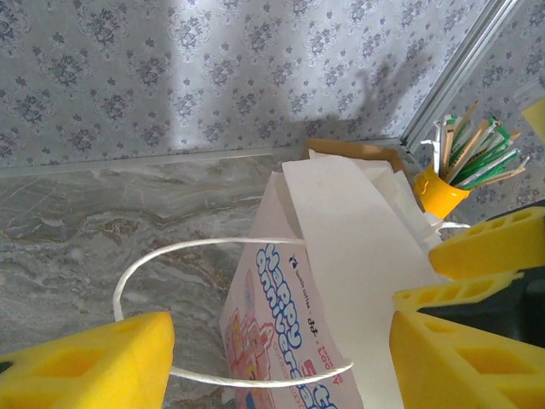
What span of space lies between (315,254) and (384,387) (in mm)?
78

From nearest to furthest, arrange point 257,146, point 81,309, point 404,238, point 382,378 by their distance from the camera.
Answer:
point 382,378 < point 404,238 < point 81,309 < point 257,146

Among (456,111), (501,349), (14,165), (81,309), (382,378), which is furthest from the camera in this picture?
(456,111)

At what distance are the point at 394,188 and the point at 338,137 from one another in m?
0.569

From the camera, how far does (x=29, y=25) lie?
0.422 m

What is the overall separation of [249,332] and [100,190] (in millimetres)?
397

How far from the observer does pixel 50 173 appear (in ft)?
1.820

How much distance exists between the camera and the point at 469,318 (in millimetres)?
112

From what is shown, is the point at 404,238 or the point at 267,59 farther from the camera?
the point at 267,59

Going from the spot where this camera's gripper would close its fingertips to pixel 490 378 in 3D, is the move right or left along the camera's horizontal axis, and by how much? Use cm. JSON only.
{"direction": "right", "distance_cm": 3.6}

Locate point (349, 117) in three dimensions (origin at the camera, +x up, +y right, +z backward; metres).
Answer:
(0.205, 0.170, -0.781)

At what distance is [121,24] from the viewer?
18.04 inches

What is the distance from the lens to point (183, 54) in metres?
0.523

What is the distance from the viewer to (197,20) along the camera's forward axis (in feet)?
1.614

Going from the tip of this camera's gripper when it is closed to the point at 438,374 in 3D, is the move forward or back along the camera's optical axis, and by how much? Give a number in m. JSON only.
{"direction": "back", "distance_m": 0.026}

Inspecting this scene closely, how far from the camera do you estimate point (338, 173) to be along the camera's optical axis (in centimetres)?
25.1

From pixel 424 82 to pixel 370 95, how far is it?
0.483 ft

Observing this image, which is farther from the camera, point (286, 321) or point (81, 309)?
point (81, 309)

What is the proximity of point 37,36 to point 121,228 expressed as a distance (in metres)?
0.282

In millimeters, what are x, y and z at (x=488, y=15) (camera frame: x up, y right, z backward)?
(386, 432, -673)

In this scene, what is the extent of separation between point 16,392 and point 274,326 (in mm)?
204

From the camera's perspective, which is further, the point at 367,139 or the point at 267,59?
the point at 367,139

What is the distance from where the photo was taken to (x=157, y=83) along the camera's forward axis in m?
0.544

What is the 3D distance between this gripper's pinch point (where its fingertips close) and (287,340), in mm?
148

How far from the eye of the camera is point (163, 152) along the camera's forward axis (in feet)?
2.155

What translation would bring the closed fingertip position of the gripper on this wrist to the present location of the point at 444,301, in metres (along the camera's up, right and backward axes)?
(-0.003, 0.066, -0.040)

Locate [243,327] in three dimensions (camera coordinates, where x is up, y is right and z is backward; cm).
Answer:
(-11.8, -3.2, -32.2)
